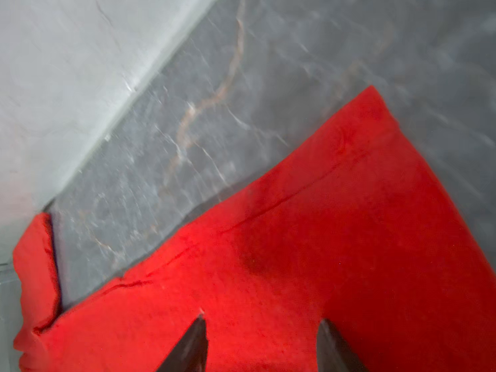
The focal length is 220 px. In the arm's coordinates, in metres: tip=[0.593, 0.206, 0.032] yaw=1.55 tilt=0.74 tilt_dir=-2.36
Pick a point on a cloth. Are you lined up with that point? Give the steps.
Cloth: pixel (342, 239)
Going straight down, the gripper lands at: (276, 315)
Gap right in the image ~ 0.030 m
Gap up in the image ~ 0.035 m
Image right, in the arm's axes = (cos(yaw), sin(yaw)) = (cos(1.55), sin(1.55)) = (0.021, 1.000)
Image up, in the arm's axes = (-sin(yaw), cos(yaw)) = (-1.000, 0.021)
Move = gap right * image right + gap up * image up = 0.030 * (0.021, 1.000) + 0.035 * (-1.000, 0.021) = (-0.034, 0.031) m
Goal = tip + move = (0.593, 0.206) + (-0.034, 0.031) = (0.559, 0.237) m
Length of the move = sqrt((-0.034)**2 + 0.031**2) = 0.046 m
Lined up (within 0.02 m)? 0.046 >= 0.02, so no
